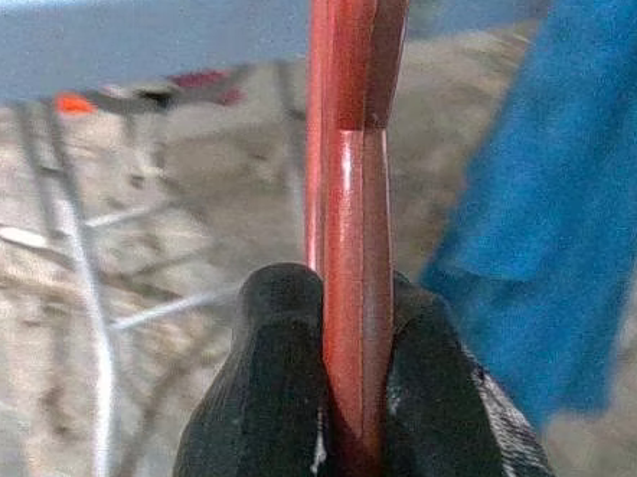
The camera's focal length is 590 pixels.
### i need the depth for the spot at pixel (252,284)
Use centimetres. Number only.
8.8

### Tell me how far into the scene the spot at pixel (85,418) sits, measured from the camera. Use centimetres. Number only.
88.1

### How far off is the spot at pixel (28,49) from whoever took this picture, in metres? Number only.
0.238

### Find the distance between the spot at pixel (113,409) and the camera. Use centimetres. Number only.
81.9

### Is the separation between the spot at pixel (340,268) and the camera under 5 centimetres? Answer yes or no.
no

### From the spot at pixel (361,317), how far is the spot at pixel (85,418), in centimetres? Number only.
92.7

